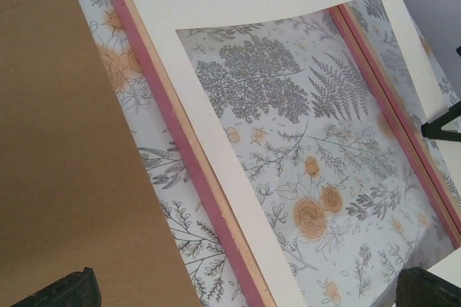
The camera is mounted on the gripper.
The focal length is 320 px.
**Question:** Could you tell me how far to the left or right the sheet near <333, 206> is from the fingers (centimetres)? Format: JSON Use signs: + is right.
**Answer:** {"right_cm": 9}

**Question:** Question for the scene: gripper goes 10 cm ahead in its facing direction — is the sheet near <333, 206> still beyond it? Format: JSON
**Answer:** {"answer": true}

**Question:** How far should the end effector advance along its axis to be level with the cardboard board near <43, 209> (centimetres)? Format: JSON
**Answer:** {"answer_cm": 9}

**Question:** Sideways move to line up with the cardboard board near <43, 209>, please. Report lengths in centimetres. Format: JSON Positive means right.
**Answer:** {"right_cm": -12}

